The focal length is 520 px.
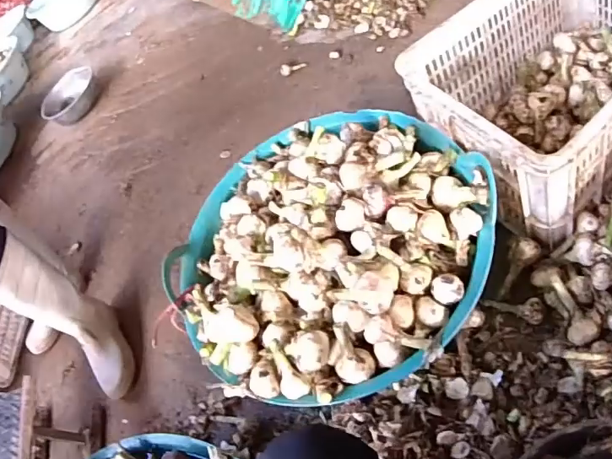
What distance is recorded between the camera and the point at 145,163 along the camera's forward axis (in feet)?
4.765

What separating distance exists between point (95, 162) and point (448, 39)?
1.151 m

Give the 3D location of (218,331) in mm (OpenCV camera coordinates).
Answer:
(-138, 158, 792)

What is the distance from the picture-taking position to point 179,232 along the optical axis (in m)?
1.237

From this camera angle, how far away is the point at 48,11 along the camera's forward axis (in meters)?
2.357

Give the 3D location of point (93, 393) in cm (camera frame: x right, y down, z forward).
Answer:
(-49.1, 37.9, 107.7)

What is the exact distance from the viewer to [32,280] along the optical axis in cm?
89.2

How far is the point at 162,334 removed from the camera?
1078 mm

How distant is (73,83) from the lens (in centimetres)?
173.5

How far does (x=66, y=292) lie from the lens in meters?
0.969

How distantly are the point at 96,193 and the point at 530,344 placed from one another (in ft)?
4.026

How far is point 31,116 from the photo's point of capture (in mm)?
1981

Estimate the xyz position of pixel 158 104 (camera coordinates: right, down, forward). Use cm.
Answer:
(-47.6, -38.3, 157.2)

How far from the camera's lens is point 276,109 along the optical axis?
1370mm
